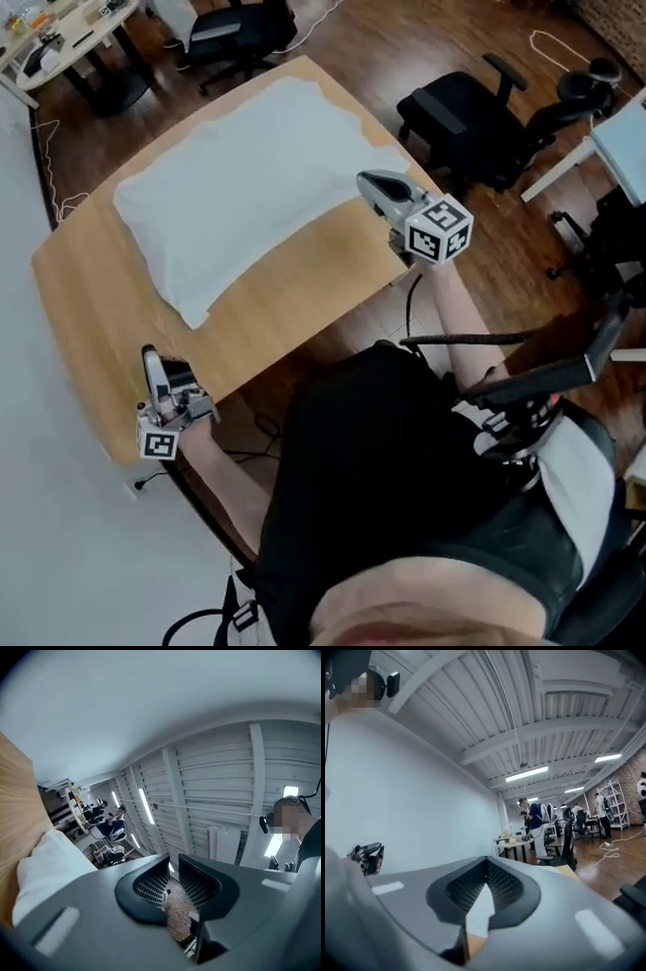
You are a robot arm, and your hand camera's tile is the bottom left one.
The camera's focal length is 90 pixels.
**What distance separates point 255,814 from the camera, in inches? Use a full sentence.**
The camera sees point 255,814 at a depth of 44.1 in.

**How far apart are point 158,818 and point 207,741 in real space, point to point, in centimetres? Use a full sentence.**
Measured point to point, point 158,818 and point 207,741 are 317.3 cm apart.

